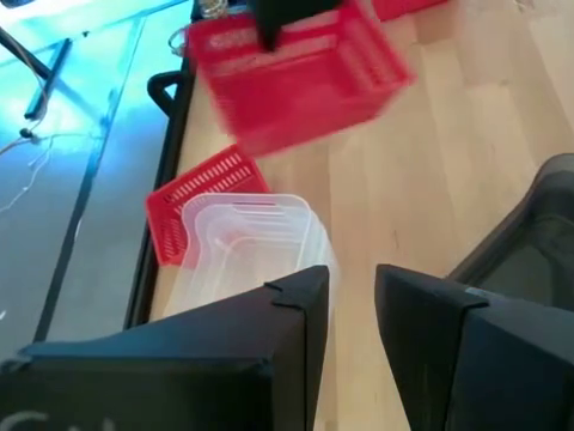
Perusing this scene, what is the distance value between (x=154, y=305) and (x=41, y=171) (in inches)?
91.77

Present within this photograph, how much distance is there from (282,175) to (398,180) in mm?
160

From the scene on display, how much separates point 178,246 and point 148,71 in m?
2.42

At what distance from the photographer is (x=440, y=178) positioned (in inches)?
17.48

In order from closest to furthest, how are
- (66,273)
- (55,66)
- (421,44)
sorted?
(421,44) → (66,273) → (55,66)

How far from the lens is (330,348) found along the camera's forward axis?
39.5cm

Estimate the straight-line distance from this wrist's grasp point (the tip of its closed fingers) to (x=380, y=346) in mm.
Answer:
301

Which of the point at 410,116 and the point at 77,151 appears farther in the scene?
the point at 77,151

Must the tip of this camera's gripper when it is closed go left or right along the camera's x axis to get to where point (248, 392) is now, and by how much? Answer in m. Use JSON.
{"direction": "left", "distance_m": 0.022}

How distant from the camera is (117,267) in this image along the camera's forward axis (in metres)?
1.80

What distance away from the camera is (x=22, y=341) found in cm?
177.0

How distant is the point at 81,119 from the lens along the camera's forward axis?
2.55 metres

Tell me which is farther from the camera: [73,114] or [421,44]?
[73,114]

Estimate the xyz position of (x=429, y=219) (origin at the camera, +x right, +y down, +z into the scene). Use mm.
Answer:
(160, 5, 422)

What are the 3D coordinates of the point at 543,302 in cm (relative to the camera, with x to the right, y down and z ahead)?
(22.5, 7.6, 31.9)

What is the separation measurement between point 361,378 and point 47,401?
14.75 inches

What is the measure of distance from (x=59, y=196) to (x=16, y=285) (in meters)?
0.51

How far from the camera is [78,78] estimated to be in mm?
2836

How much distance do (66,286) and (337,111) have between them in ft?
6.28

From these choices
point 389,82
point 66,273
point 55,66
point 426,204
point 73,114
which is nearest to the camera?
point 389,82

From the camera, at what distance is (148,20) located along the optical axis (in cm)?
291.7

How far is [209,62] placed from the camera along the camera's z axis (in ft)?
1.07

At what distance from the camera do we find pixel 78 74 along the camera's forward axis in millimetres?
2857

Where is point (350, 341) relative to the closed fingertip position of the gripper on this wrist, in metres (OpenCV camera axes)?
(0.047, 0.109, 0.282)

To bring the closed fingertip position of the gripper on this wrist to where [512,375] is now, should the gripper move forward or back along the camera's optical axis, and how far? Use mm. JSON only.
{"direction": "back", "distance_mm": 63}

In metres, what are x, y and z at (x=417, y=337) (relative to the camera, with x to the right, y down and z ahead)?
(0.026, 0.024, 0.073)

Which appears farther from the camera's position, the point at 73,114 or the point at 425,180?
the point at 73,114
